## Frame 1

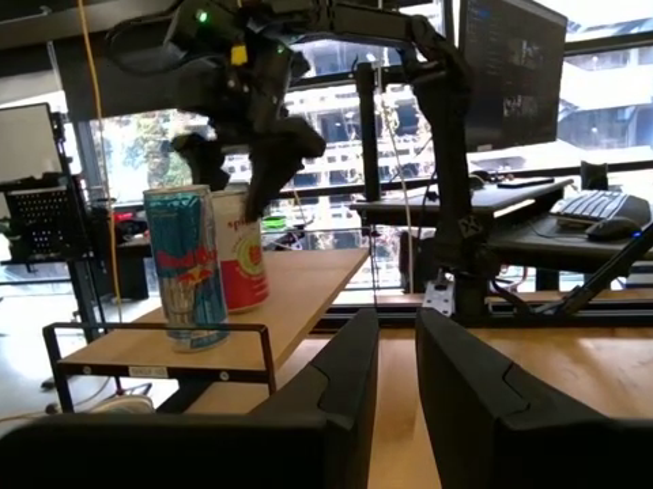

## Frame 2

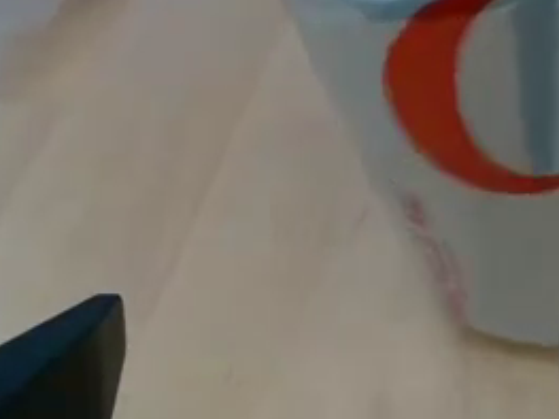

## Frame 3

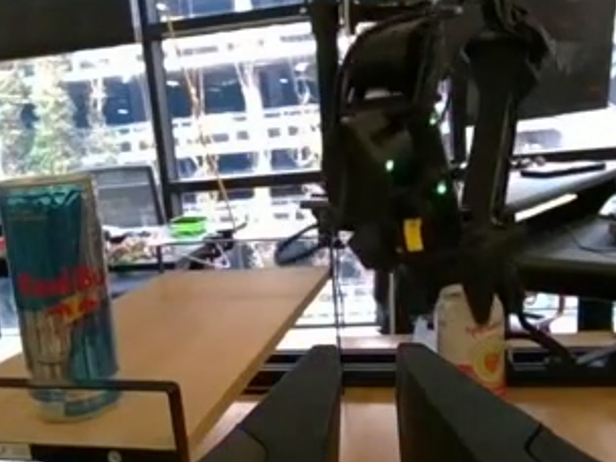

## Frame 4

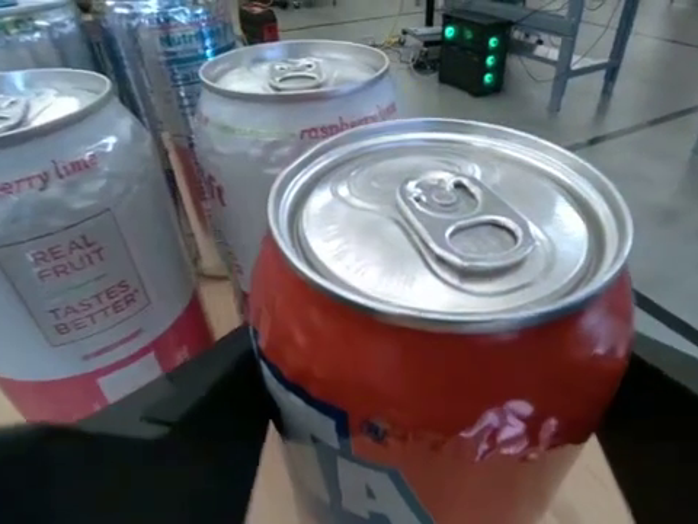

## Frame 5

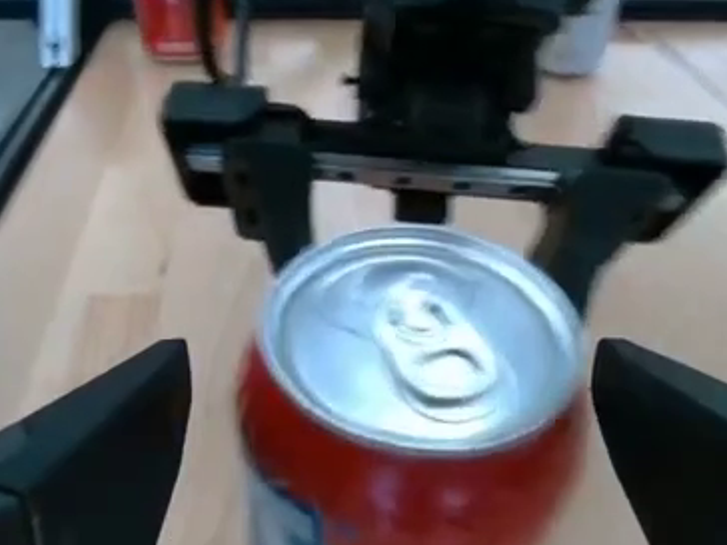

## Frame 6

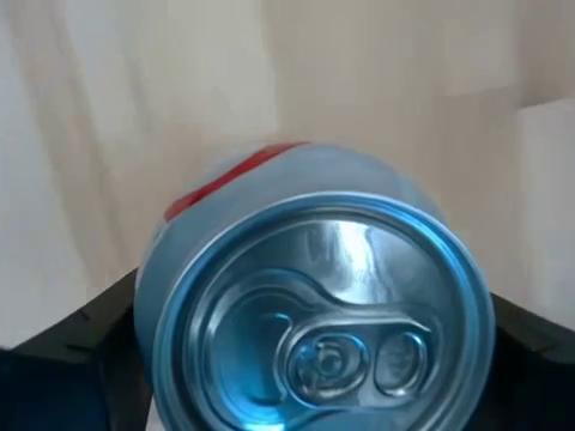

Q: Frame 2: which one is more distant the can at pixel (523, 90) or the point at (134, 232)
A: The point at (134, 232)
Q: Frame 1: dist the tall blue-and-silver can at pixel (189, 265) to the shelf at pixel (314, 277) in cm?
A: 22.5 cm
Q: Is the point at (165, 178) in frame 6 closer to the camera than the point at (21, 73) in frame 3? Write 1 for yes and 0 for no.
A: 1
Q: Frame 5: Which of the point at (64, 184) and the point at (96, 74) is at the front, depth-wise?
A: The point at (64, 184)
